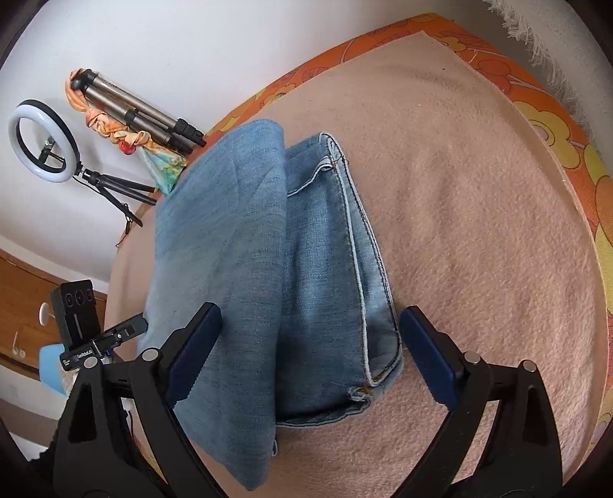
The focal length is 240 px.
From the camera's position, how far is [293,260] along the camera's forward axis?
13.6 centimetres

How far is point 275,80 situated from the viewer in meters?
0.32

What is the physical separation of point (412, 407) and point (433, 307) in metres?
0.05

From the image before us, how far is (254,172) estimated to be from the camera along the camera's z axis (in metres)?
0.14

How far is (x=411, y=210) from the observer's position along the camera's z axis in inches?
4.96

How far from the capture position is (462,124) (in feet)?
0.39

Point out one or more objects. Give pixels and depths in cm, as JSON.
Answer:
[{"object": "jeans", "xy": [268, 249], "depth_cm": 11.9}, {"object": "pink blanket", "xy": [479, 199], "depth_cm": 10.3}]

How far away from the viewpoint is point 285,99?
0.26 meters

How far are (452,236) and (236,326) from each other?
120mm

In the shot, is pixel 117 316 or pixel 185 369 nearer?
pixel 185 369

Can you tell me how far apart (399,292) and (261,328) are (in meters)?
0.07

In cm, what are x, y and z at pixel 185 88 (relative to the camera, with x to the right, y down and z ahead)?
(-21.2, -26.6, 30.2)

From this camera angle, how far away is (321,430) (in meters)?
0.11

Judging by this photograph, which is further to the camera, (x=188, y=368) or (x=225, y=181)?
(x=225, y=181)

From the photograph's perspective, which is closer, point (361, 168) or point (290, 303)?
point (290, 303)

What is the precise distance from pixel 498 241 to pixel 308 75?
30.0cm

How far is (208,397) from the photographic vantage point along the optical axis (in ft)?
0.33

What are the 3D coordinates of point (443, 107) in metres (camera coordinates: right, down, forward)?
(0.101, -0.099, 0.131)
